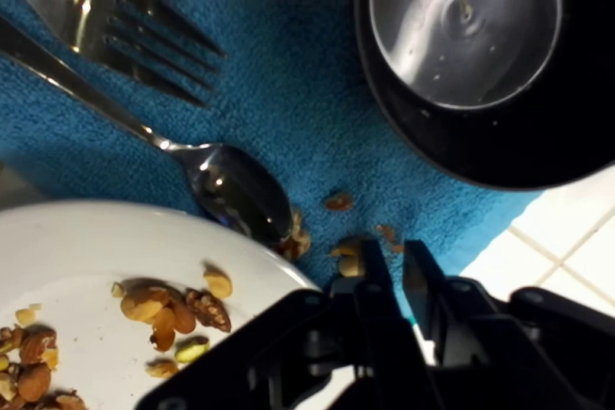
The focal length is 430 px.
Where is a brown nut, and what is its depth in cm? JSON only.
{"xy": [35, 380], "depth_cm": 19.2}
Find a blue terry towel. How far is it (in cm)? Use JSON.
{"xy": [295, 111], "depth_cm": 16.0}
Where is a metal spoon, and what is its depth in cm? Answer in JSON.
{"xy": [240, 194], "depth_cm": 16.8}
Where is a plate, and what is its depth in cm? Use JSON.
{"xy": [42, 253], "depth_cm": 16.3}
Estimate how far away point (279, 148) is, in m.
0.17
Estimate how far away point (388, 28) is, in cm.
14.9
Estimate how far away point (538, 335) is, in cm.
11.4
